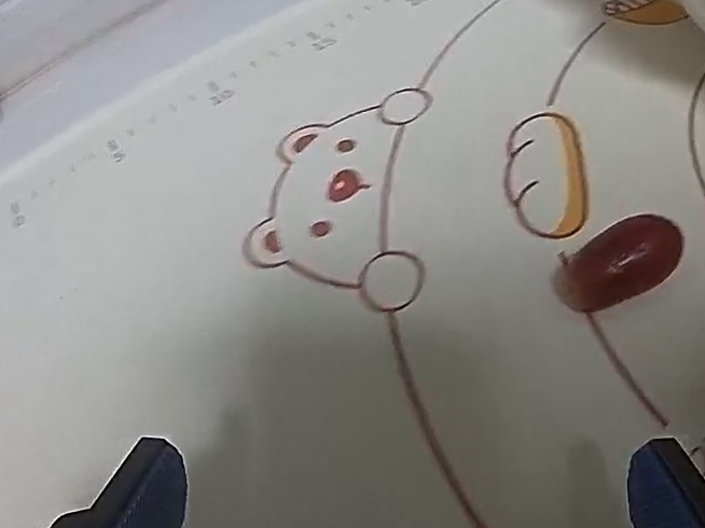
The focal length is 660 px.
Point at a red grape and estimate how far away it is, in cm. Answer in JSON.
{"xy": [618, 261], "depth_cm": 16.0}
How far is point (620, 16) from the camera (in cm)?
25.5
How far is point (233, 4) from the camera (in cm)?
31.4
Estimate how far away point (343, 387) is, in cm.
16.7
